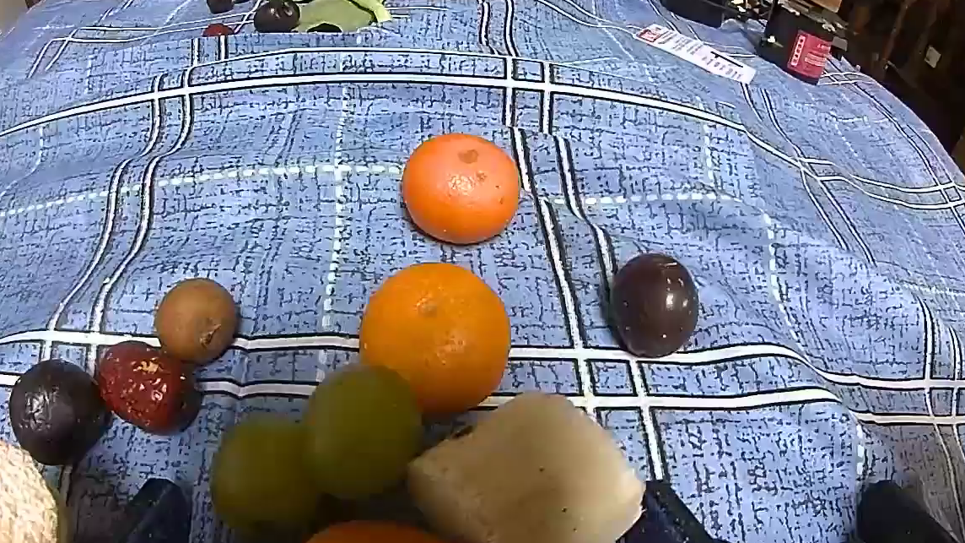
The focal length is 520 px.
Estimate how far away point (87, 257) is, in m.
0.157
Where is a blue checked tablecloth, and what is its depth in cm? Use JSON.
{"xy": [790, 237], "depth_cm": 14.7}
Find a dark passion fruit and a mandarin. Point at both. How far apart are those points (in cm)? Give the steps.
Dark passion fruit: at (653, 305), depth ≈ 12.4 cm
Mandarin: at (461, 188), depth ≈ 14.4 cm
Offset in the image plane ≈ 5.9 cm
Depth offset = 14.4 - 12.4 = 2.0 cm
Distance = √(offset in the image plane² + depth offset²) = √(5.9² + 2.0²) = 6.2 cm
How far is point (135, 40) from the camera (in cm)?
27.9
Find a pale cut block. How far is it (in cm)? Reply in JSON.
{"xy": [529, 495], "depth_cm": 8.3}
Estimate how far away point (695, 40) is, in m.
0.291
